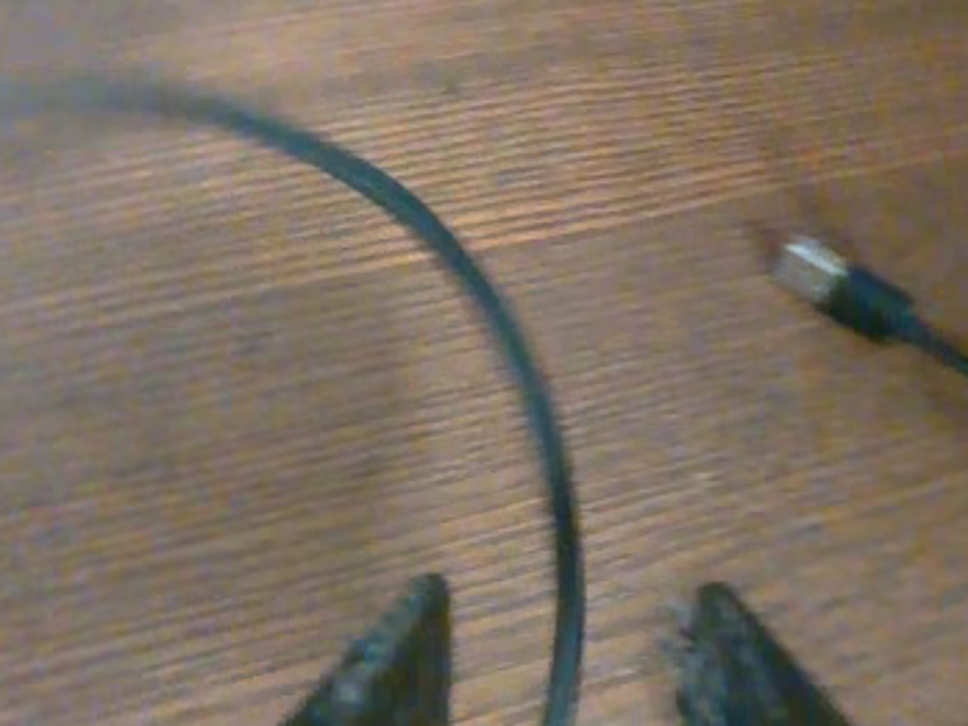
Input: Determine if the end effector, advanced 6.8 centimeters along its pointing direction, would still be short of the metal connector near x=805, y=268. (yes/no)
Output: Yes
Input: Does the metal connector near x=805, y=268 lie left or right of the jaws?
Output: right
